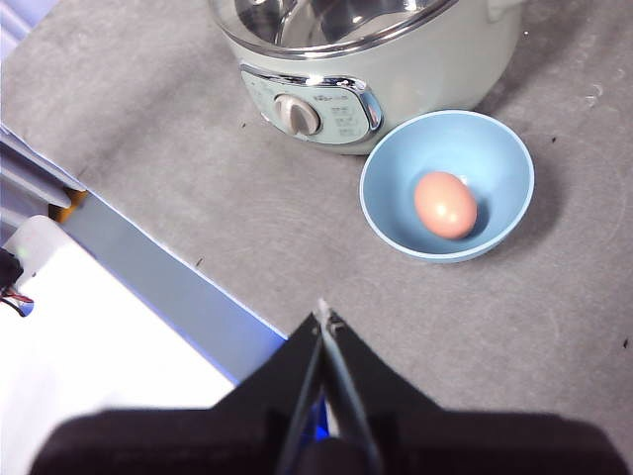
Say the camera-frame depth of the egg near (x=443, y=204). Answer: It's 32.9 centimetres away.
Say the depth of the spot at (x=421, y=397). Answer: It's 8.4 centimetres away.
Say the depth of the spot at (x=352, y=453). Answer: It's 7.0 centimetres away.
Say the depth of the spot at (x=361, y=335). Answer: It's 35.0 centimetres away.
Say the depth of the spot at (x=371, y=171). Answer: It's 34.5 centimetres away.
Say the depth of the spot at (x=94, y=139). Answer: It's 54.7 centimetres away.
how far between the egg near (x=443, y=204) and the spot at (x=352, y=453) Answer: ~27.8 centimetres
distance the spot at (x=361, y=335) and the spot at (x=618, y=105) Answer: Approximately 27.6 centimetres.
